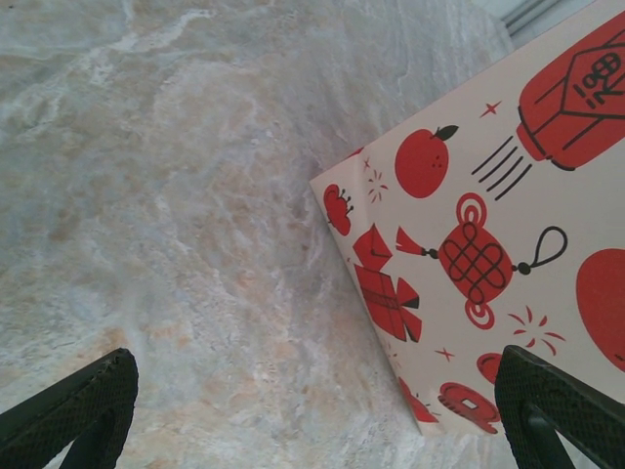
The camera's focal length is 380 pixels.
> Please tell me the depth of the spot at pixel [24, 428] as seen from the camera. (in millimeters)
About 61 mm.
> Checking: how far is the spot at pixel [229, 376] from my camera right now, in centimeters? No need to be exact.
About 21 cm.
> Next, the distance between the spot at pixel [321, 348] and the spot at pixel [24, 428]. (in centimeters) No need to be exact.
About 21 cm.
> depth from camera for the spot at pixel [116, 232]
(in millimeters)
About 202 mm.
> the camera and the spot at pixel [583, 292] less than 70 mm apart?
Nope.
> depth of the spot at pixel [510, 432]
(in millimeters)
About 88 mm.
